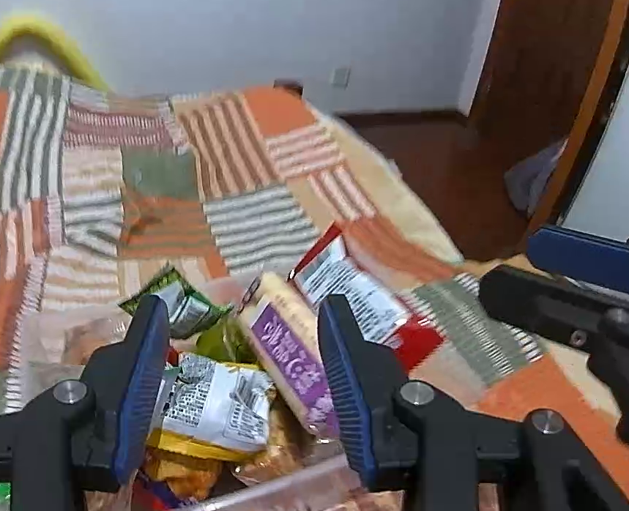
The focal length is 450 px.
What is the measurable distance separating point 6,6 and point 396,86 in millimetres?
1728

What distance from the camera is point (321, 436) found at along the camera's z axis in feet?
0.74

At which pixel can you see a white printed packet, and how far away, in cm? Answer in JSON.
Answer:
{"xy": [220, 401], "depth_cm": 21.6}

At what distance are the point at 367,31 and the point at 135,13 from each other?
3.260ft

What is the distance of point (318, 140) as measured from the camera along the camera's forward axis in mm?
686

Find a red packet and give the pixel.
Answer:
(356,299)

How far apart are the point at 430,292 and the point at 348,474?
21.6cm

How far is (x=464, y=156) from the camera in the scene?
2.07 m

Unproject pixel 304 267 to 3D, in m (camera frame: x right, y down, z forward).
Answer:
(-0.007, 0.008, 0.304)

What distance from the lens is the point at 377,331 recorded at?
0.25 metres

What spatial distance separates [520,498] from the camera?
6.6 centimetres

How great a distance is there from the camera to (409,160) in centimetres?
191.9

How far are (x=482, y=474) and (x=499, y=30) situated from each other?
7.870 feet

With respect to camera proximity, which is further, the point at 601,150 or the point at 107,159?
the point at 601,150

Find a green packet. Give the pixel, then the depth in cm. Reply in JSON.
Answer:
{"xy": [180, 302], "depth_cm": 26.6}

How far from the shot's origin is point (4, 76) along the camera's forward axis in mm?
604

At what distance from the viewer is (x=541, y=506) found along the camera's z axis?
5.8cm

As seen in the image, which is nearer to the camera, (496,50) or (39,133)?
(39,133)

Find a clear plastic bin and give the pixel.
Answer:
[246, 507]

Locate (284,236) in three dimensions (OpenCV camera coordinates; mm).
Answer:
(-36, -23, 542)
